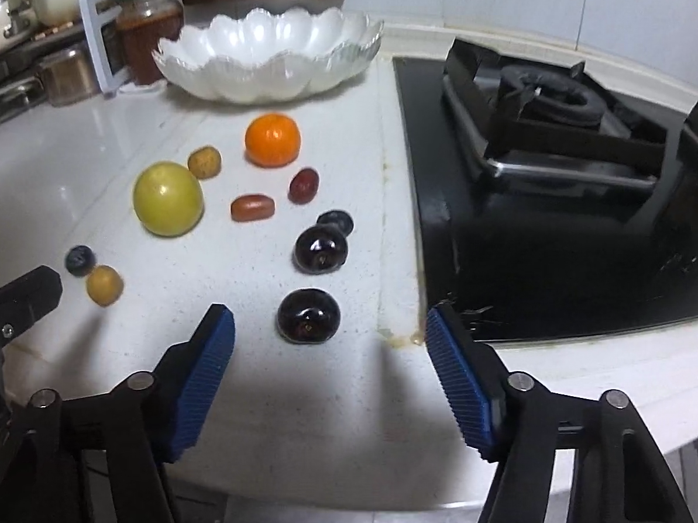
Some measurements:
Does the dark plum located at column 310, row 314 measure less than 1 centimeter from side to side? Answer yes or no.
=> no
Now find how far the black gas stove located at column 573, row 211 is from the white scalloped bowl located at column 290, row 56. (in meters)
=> roughly 0.270 meters
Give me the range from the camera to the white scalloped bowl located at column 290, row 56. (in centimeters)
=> roughly 29.9 centimeters
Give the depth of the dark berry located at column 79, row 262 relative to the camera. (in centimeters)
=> roughly 19.5 centimeters
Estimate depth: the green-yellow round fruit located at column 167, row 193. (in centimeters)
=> roughly 20.7 centimeters
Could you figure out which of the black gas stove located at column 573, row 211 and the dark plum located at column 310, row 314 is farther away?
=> the black gas stove
